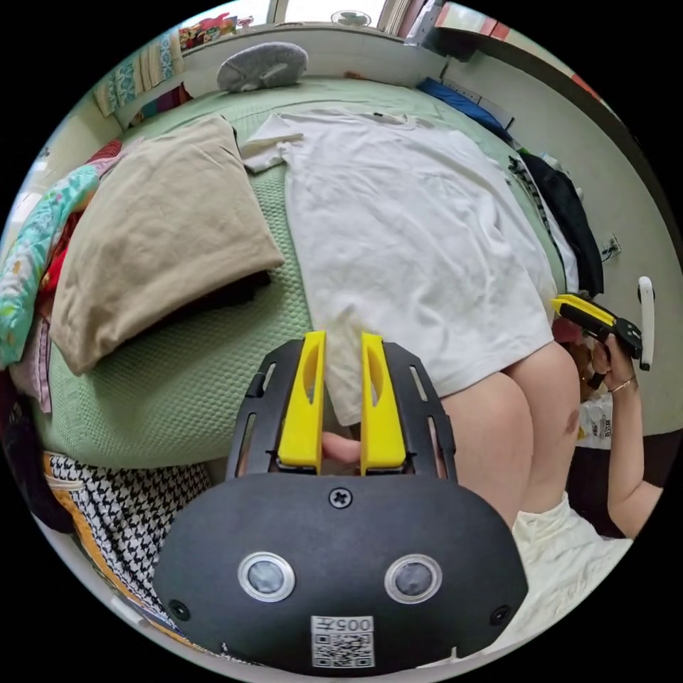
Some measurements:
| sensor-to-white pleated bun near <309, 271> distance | can't see any white pleated bun |
